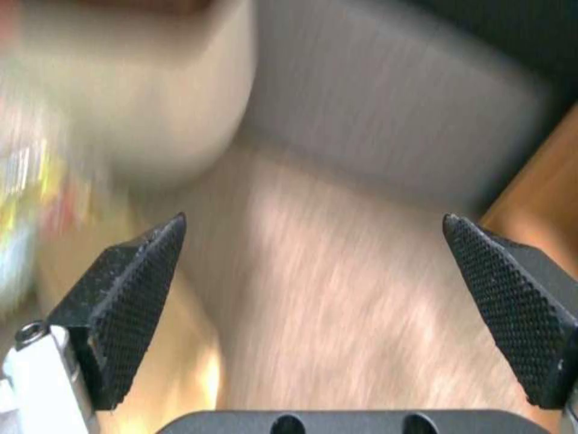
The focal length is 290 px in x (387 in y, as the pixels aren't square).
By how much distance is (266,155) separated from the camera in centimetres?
39.3

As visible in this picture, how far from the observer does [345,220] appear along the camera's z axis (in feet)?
1.634

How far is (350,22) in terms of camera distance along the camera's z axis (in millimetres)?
379

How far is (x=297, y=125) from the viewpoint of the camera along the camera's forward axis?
0.389 metres

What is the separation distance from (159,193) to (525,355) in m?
0.372

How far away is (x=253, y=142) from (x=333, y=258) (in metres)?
0.195

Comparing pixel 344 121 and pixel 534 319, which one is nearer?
pixel 534 319

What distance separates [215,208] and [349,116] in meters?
0.214

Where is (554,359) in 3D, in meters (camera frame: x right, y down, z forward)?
(0.065, 0.026, 0.071)

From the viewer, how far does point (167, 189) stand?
14.55 inches

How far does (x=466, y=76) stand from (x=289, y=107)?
0.274 meters

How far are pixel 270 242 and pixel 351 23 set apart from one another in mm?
255

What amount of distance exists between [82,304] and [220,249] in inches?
14.14

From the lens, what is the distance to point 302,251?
46.3 centimetres

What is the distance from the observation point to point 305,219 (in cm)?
46.8

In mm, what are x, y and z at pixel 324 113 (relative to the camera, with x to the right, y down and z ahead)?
(47, -107, 400)

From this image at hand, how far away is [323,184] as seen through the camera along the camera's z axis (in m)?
0.442

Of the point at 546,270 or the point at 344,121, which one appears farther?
the point at 344,121

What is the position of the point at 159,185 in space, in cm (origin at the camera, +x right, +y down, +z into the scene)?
(-16.2, -3.0, 36.4)

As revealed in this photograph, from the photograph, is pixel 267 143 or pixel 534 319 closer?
pixel 534 319

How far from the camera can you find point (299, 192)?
0.442 metres
